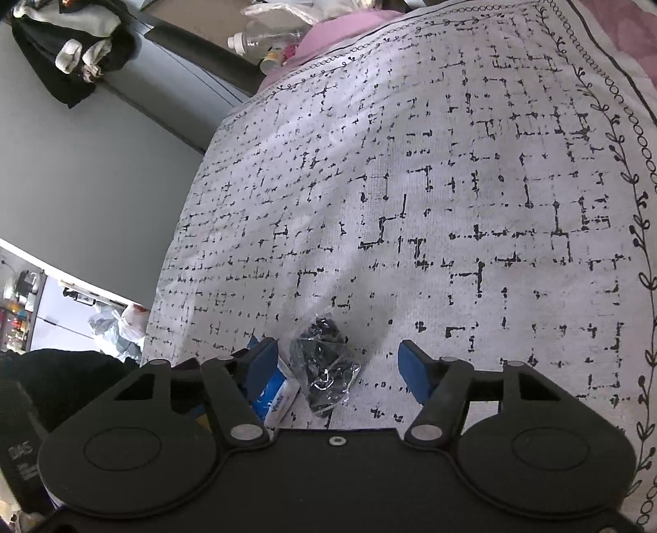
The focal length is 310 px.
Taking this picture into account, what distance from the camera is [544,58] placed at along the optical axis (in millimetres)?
201

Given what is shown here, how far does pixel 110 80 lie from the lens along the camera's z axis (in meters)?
0.973

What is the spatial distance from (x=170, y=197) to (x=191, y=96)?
1.732ft

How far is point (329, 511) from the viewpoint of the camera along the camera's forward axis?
0.037m

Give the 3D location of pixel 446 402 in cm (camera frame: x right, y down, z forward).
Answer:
(2.7, 3.3, 6.7)

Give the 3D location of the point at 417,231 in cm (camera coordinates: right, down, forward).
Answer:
(5.9, -2.9, 22.1)

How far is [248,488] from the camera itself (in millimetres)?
41

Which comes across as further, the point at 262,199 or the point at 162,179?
the point at 162,179

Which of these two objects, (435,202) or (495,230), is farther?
(435,202)

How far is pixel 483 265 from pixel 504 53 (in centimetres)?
24.5

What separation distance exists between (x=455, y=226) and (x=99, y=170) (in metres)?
1.516

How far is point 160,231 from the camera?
4.384ft

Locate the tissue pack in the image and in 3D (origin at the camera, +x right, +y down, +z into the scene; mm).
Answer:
(273, 396), at (-50, 99, 223)

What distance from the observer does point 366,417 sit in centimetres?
19.3

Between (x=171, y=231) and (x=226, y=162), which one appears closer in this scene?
(x=226, y=162)

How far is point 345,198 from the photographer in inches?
11.01

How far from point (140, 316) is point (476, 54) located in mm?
1525

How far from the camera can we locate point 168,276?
48.5 centimetres

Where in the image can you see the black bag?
(325, 367)
